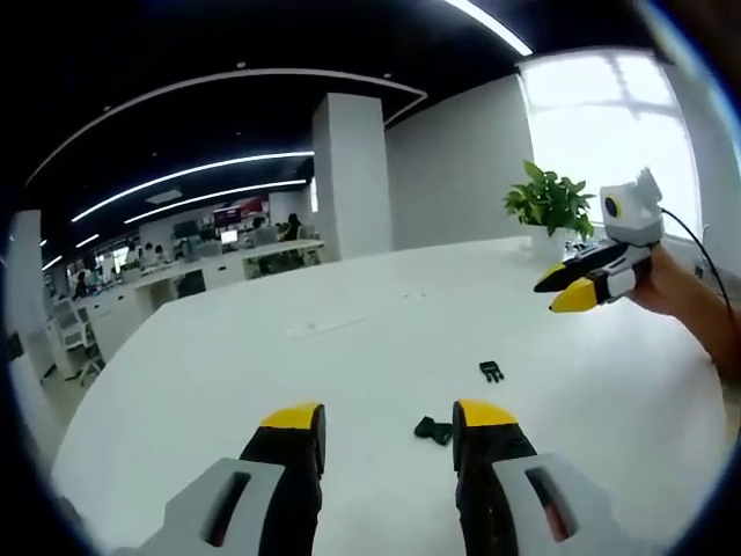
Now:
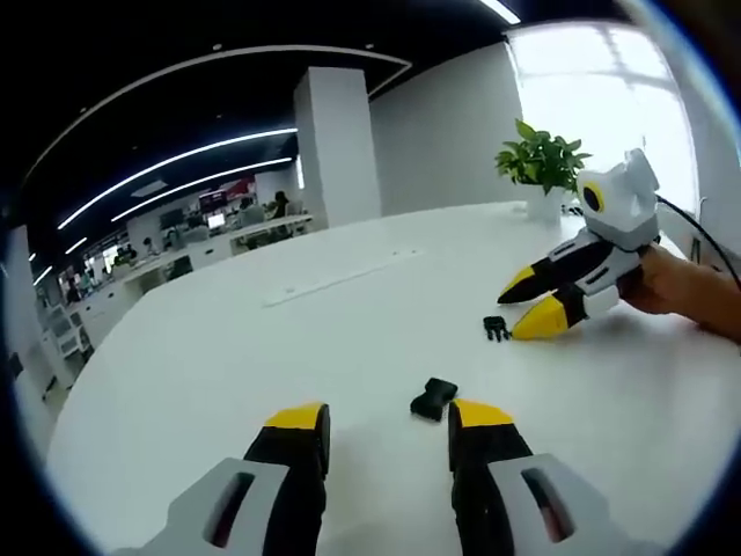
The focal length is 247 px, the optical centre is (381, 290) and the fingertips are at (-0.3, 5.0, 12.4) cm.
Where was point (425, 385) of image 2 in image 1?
[421, 421]
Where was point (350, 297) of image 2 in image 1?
[364, 336]
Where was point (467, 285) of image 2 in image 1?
[470, 328]
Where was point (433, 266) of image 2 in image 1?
[441, 310]
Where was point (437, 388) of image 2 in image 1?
[434, 426]
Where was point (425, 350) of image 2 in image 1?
[429, 386]
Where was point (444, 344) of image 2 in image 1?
[445, 382]
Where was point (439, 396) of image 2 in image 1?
[438, 430]
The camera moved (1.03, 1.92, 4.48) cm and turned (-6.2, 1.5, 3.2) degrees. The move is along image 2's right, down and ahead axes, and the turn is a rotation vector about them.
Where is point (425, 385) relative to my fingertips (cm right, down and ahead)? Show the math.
Same point in image 1: (421, 421)
Lens distortion: too large to triangulate
Depth by eye ~ 14.4 cm
Right of the camera ~ 2.7 cm
Down from the camera ~ 5.9 cm
Offset = (right, down, depth) - fingertips = (2.7, 5.9, 14.4) - (-0.3, 5.0, 12.4) = (3.0, 0.9, 2.0) cm
Between the fingers? no
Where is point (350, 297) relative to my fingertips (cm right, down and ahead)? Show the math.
Same point in image 1: (364, 336)
Lens distortion: small
Corrected for the turn = (364, 336) rotated by (6.2, -1.5, -3.2) degrees = (360, 310)
Disparity in y = 310 - 297 = 13 px
Pixels from centre = 310 - 290 = 20 px
Depth = (focal length * move down - pixels from centre * move ahead) / disparity = (247 * 1.92 - 20 * 4.48) / 13 = (474.24 - 89.6) / 13 = 384.64 / 13 = 29.6 cm
Right of the camera = (x - centre x) * depth / focal length = (350 - 381) * 29.6 / 247 = -3.7 cm
Down from the camera = (y - centre y) * depth / focal length = (297 - 290) * 29.6 / 247 = 0.8 cm
Offset = (right, down, depth) - fingertips = (-3.7, 0.8, 29.6) - (-0.3, 5.0, 12.4) = (-3.4, -4.2, 17.2) cm
Between the fingers? no
